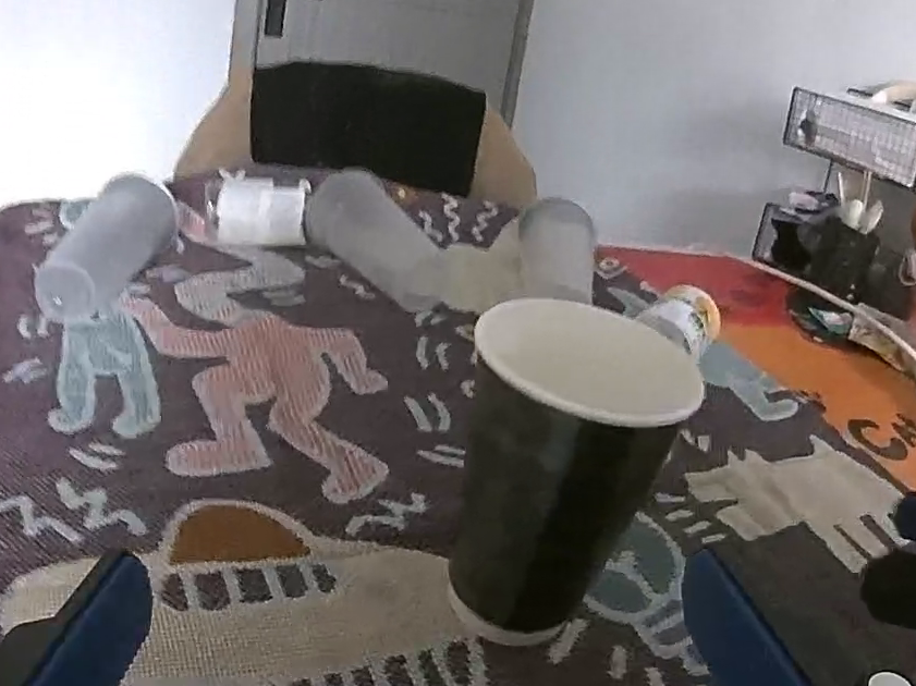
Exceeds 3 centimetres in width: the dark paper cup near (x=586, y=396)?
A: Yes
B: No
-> A
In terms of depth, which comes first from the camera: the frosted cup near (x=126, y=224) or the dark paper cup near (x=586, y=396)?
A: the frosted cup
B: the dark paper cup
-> B
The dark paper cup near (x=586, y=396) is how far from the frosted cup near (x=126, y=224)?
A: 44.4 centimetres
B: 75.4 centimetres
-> A
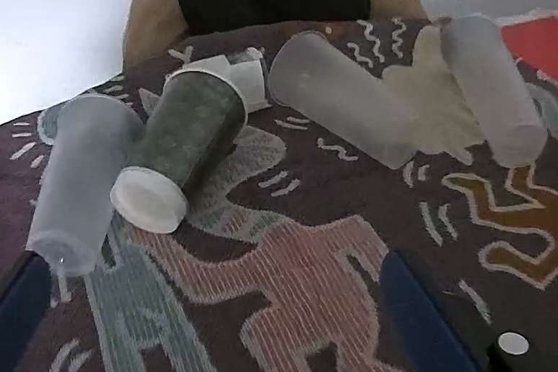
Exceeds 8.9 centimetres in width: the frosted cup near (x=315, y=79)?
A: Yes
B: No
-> B
